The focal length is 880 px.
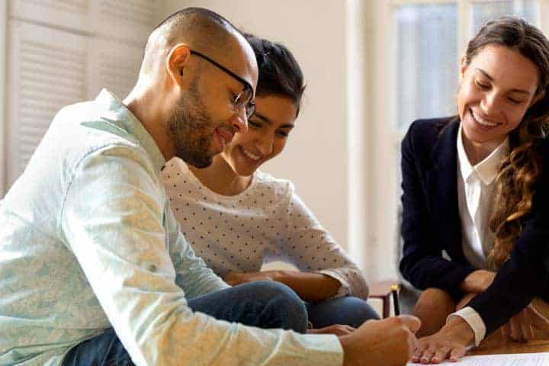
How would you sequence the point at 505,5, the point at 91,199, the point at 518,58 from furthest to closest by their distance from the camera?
the point at 505,5 > the point at 518,58 > the point at 91,199

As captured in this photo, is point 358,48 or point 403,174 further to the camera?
point 358,48

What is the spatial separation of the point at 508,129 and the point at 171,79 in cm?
108

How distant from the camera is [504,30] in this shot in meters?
2.23

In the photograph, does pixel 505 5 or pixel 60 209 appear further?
pixel 505 5

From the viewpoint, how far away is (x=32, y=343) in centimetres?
143

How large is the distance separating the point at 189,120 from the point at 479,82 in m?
0.99

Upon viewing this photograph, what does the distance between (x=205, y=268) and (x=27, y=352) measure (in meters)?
0.48

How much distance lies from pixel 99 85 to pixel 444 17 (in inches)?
57.7

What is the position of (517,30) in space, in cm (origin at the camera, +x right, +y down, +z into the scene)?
(61, -39, 222)

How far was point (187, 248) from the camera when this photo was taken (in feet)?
6.07

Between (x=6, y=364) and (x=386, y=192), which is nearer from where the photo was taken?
(x=6, y=364)

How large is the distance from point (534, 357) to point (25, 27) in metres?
2.14

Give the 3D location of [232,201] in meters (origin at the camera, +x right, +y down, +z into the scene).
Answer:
(-0.11, 0.05, 2.30)

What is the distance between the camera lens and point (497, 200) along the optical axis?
2.29 m

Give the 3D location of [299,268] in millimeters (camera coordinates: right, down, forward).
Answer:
(69, 240, 2467)

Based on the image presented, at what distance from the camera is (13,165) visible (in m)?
3.06

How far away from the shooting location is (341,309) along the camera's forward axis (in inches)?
89.2

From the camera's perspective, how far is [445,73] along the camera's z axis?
374 centimetres

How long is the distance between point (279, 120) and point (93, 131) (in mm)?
825

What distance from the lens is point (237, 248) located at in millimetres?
2303

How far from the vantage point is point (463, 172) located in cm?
236

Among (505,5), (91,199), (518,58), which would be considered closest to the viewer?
(91,199)
